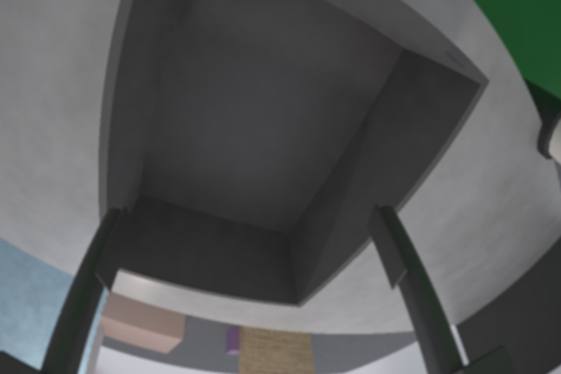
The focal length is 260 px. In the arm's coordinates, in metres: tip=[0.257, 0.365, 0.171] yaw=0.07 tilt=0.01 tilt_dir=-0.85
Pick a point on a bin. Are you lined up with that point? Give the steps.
Bin: at (265, 108)
Where the gripper would land: (248, 110)
Offset right in the image ≈ 0.012 m
Offset up in the image ≈ 0.002 m
Image right, in the arm's axes = (cos(yaw), sin(yaw)) = (cos(0.07), sin(0.07)) = (0.998, 0.070)
Image up, in the arm's axes = (-sin(yaw), cos(yaw)) = (-0.070, 0.998)
Move = offset right · image right + offset up · image up = 0.012 · (0.998, 0.070) + 0.002 · (-0.070, 0.998) = (0.012, 0.003) m
New position = tip + move = (0.257, 0.365) + (0.012, 0.003) = (0.269, 0.368) m
Distance to move = √(0.012² + 0.003²) = 0.012 m
Lined up (within 0.02 m)? 0.012 < 0.02, so yes
